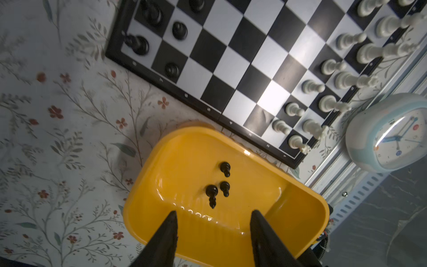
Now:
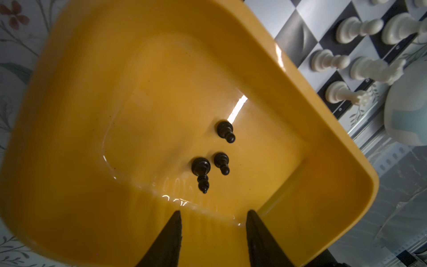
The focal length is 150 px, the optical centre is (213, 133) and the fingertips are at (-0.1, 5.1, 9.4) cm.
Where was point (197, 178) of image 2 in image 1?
[209, 199]
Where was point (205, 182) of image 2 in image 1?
[213, 201]
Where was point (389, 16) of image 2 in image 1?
[320, 97]
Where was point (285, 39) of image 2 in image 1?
[254, 118]
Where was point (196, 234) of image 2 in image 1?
[210, 237]
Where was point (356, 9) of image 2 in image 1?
[295, 97]
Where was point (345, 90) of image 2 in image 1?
[298, 141]
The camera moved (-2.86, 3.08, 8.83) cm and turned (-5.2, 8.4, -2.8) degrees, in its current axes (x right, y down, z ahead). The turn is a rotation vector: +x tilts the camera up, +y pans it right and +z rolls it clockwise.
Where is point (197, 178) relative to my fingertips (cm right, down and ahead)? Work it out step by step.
Match in image 1: (209, 199)
Lens distortion: small
Without the rotation = (209, 199) rotated by (5.2, -8.4, 2.8) degrees = (184, 183)
Disparity in x = 184 − 197 = -13 px
Pixels from centre = 184 − 213 = -29 px
Depth = (focal length × move right − pixels from centre × move ahead) / disparity = (150 × (-2.86) − (-29) × 8.83) / (-13) = (-429 − (-256.07)) / (-13) = -172.93 / (-13) = 13.3 cm
Right of the camera ≈ -1.5 cm
Down from the camera ≈ 3.7 cm
From the fingertips = (right, down, depth) − fingertips = (-1.5, 3.7, 13.3) − (-0.1, 5.1, 9.4) = (-1.4, -1.4, 3.9) cm
Between the fingers? no
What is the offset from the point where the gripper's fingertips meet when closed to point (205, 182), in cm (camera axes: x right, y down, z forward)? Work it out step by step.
Match in image 1: (213, 201)
Lens distortion: small, but non-square pixels can throw off triangulation
Depth by eye ≈ 13.3 cm
Right of the camera ≈ -0.7 cm
Down from the camera ≈ 4.0 cm
From the fingertips = (right, down, depth) − fingertips = (-0.7, 4.0, 13.3) − (-0.1, 5.1, 9.4) = (-0.6, -1.1, 3.9) cm
Between the fingers? no
